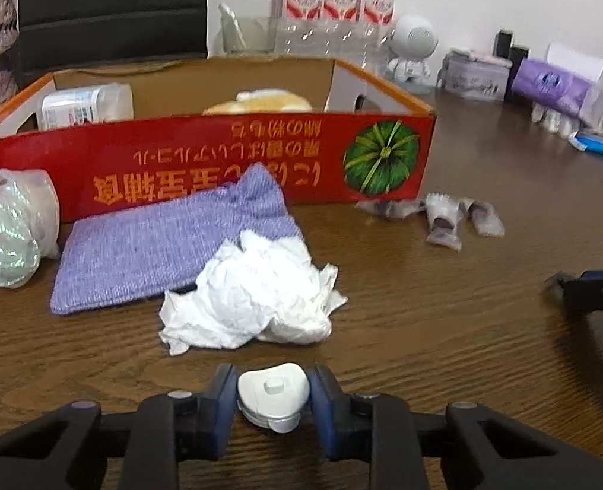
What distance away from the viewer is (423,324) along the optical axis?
0.222m

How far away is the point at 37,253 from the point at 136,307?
0.067 meters

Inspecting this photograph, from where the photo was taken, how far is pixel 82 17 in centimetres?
46.8

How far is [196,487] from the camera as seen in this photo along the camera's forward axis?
0.452 ft

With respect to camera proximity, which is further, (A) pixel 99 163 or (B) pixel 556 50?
(B) pixel 556 50

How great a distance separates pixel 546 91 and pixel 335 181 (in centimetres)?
51.3

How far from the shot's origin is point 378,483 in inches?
2.57

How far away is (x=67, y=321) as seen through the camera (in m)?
0.201

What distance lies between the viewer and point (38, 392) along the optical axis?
16.2 centimetres

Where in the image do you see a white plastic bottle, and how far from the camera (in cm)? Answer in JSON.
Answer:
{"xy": [88, 104], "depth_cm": 33.5}

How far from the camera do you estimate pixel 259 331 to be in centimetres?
18.7

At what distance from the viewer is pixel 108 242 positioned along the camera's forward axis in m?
0.238

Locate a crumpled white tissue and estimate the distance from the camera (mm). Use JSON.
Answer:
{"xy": [254, 300], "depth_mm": 184}

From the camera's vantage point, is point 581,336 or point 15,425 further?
point 581,336

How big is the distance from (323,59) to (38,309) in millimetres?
408

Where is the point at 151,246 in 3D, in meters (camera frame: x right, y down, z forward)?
(-0.081, 0.000, 0.230)

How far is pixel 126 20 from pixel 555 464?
0.603m

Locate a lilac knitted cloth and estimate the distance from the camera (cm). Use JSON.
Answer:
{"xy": [159, 250], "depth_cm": 22.8}

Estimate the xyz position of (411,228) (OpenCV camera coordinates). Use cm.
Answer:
(7.7, -1.2, 30.4)
